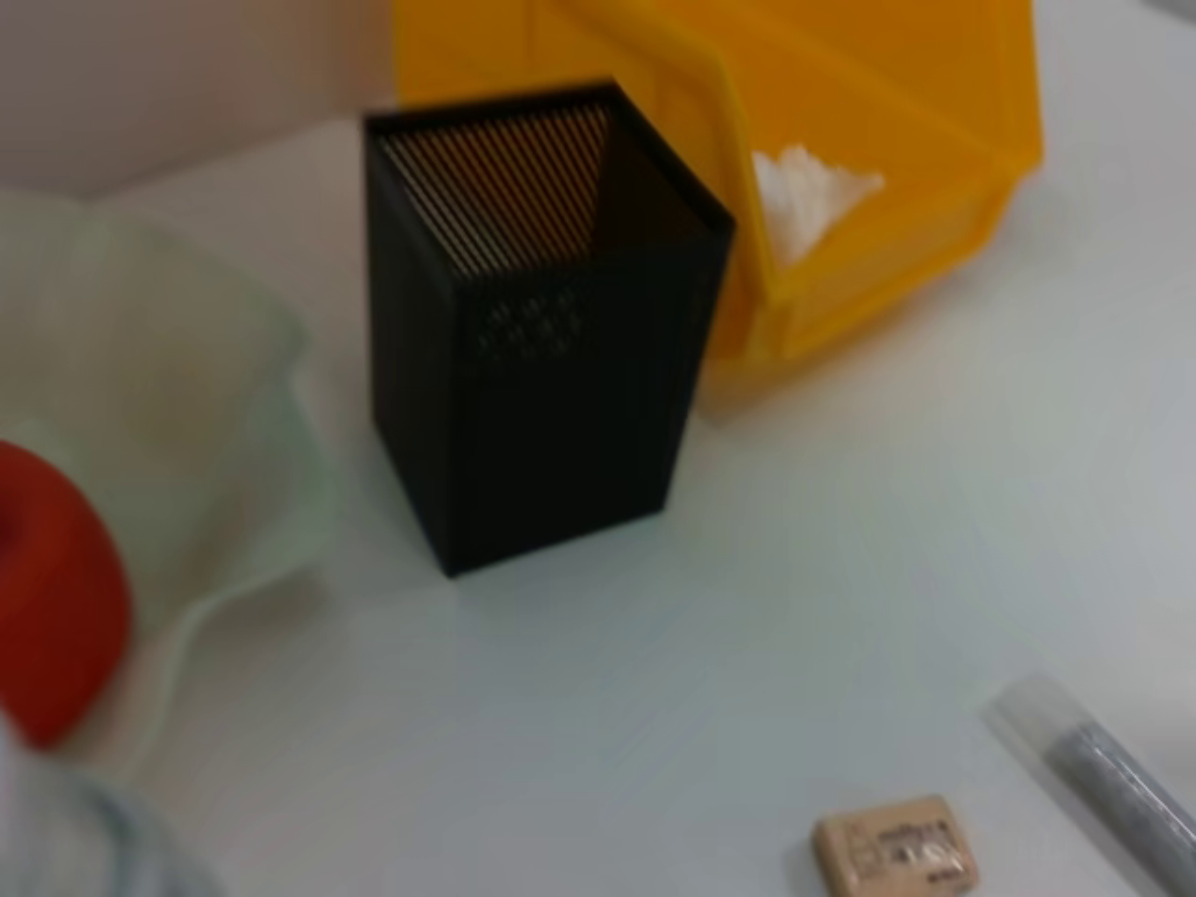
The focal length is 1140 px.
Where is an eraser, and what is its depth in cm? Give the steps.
Pixel: (897, 845)
Opposite edges: (819, 870), (966, 841)
Apparent span = sqrt((966 - 819)^2 + (870 - 841)^2) = 150 px
Physical span: about 3.5 cm
Depth = focal length * physical span / apparent span = 1140 * 3.5 / 150 = 26.6 cm
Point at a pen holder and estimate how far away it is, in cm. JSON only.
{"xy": [533, 372], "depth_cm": 27.3}
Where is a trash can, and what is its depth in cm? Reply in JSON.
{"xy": [879, 96], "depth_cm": 42.1}
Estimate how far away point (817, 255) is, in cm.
34.5
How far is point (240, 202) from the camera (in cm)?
43.7
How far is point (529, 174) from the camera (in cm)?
31.7
